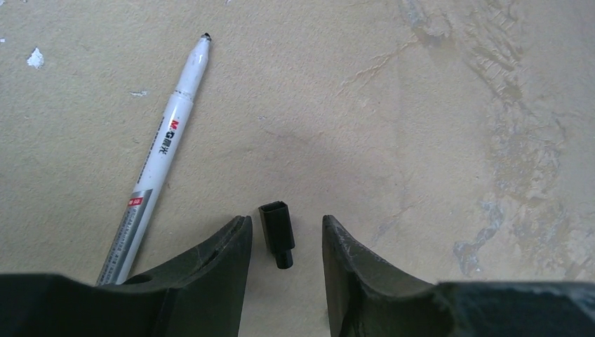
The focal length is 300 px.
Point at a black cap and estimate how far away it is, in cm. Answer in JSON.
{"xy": [276, 220], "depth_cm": 15.3}
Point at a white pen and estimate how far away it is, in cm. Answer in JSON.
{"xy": [166, 140], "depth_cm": 12.8}
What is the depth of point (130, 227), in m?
0.128
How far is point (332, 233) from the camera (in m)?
0.114
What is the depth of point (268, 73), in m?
0.150
